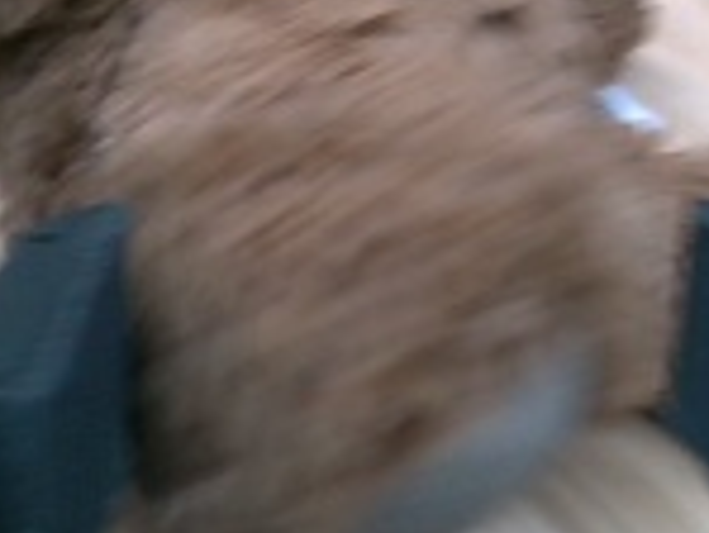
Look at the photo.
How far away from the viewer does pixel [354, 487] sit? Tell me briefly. I'd estimate 117 millimetres.
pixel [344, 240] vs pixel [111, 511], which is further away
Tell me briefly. I think pixel [344, 240].
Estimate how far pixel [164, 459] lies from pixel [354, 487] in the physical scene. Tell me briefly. Around 23 millimetres, point to point.
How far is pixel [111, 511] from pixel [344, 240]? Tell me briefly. approx 43 millimetres
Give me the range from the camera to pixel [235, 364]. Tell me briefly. I'd estimate 112 millimetres.
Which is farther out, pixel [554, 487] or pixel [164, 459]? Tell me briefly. Looks like pixel [554, 487].
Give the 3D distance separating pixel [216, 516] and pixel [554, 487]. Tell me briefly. About 140 millimetres.
